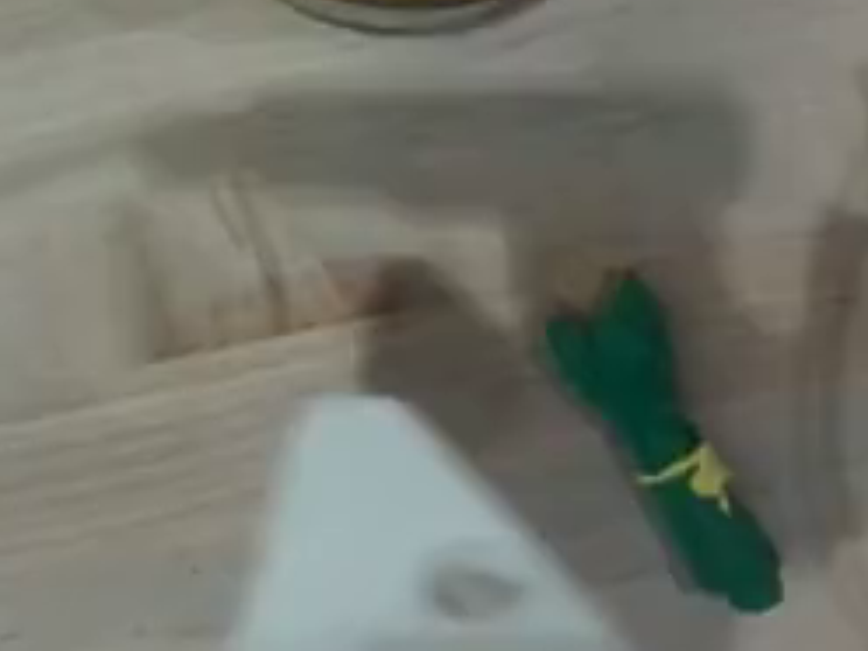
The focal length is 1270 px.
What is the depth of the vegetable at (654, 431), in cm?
38.1
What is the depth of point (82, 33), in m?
0.37
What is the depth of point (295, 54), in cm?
37.6
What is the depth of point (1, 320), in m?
0.36
